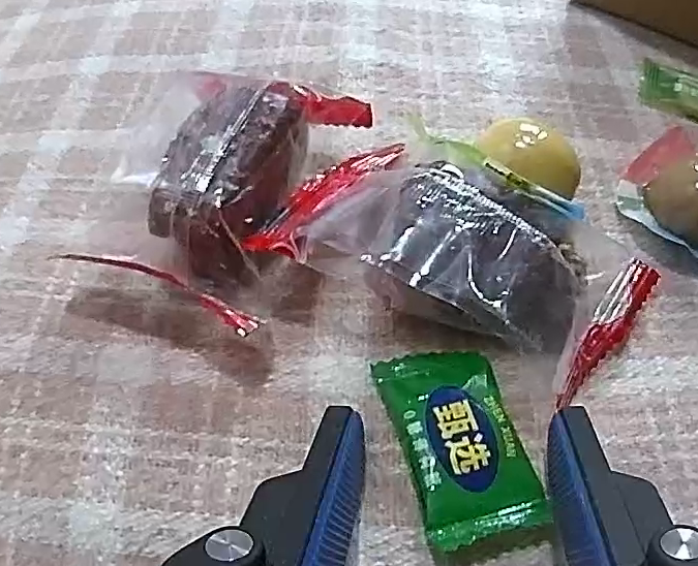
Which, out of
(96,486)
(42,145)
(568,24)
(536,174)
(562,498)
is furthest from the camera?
(568,24)

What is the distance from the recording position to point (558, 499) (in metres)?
0.10

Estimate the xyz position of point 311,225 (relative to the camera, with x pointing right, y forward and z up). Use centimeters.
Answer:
(-0.8, 13.7, 1.2)

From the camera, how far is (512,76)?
0.20 meters

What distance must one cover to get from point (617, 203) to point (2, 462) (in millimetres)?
172

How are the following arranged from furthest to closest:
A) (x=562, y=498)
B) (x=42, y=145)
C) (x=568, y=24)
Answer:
(x=568, y=24)
(x=42, y=145)
(x=562, y=498)

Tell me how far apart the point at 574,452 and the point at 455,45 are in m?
0.16

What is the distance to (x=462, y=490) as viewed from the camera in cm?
11.6

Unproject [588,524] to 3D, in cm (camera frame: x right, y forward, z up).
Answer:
(3.3, 8.2, -3.5)

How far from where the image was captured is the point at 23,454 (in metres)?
0.13

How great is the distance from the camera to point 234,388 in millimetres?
136

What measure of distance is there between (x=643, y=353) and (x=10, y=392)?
151mm

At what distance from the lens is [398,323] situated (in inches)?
5.75

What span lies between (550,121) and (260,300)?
4.20 inches

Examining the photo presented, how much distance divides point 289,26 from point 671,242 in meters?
0.15

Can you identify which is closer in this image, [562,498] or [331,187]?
[562,498]

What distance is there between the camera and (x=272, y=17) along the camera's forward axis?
22.2cm

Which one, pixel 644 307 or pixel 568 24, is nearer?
pixel 644 307

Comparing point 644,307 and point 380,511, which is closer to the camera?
point 380,511

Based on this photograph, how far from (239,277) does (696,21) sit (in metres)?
0.20

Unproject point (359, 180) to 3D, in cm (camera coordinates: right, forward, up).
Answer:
(0.2, 14.3, 2.3)

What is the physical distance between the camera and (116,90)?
20.0cm

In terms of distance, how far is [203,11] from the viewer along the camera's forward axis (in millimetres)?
225
